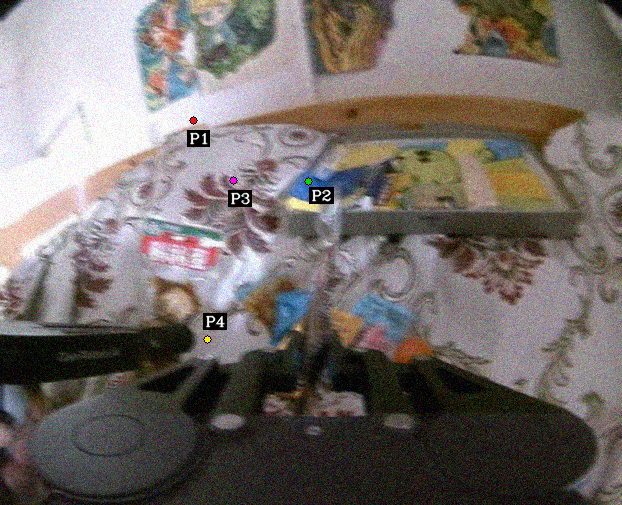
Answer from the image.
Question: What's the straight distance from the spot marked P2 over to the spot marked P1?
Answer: 51.7 cm

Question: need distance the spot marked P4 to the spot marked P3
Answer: 24.4 cm

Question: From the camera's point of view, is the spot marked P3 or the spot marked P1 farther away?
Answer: the spot marked P1

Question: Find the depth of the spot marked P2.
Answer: 39.9 cm

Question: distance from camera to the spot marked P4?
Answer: 28.4 cm

